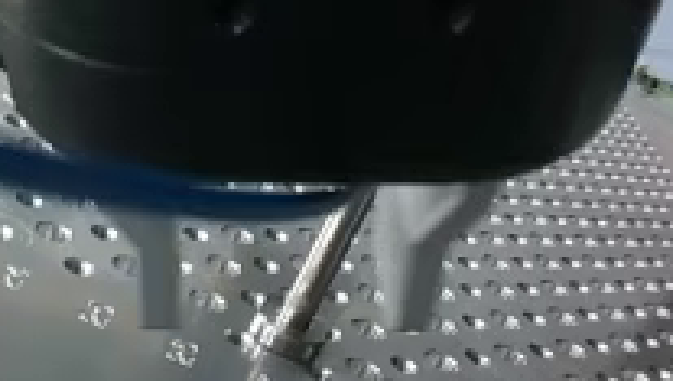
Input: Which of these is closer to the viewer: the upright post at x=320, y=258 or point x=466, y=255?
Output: The upright post at x=320, y=258, I think.
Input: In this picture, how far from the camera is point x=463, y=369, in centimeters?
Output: 25.2 centimeters.
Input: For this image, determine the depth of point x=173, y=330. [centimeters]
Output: Around 21.1 centimeters.
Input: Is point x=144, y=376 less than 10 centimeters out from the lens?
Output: no
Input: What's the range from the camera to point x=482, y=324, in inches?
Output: The camera is 11.1 inches from point x=482, y=324.
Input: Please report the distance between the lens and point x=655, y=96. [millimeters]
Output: Its depth is about 775 millimeters.
